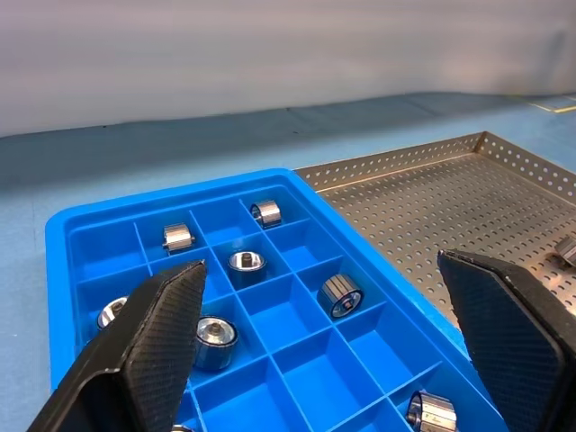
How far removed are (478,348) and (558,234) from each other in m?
0.473

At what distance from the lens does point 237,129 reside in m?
0.597

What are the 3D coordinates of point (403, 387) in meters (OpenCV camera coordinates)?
(0.072, 0.105, 0.221)

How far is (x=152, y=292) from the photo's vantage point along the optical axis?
0.077 m

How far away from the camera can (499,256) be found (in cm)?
40.4

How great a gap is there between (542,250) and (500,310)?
1.418ft

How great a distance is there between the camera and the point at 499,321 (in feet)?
0.247

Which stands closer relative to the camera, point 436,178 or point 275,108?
point 436,178

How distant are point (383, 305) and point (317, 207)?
0.371 feet

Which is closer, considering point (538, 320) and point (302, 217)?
point (538, 320)

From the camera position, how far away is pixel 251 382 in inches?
9.46

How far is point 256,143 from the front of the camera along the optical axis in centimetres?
56.2

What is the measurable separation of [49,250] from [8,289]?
3.29 inches

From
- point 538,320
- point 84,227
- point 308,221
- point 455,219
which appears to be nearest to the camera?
point 538,320

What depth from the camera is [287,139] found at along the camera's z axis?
1.926 feet

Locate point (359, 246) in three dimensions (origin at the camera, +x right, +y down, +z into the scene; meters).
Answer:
(0.061, 0.022, 0.302)

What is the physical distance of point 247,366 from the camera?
0.228m

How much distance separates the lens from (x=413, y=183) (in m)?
0.515

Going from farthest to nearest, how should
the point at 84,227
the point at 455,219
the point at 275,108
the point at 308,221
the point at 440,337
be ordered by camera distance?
the point at 275,108, the point at 455,219, the point at 308,221, the point at 84,227, the point at 440,337

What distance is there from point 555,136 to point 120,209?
841 mm

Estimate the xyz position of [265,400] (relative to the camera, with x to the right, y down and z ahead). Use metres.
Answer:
(-0.015, 0.123, 0.240)

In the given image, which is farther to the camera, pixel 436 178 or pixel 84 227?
pixel 436 178

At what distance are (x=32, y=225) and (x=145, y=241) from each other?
0.459ft
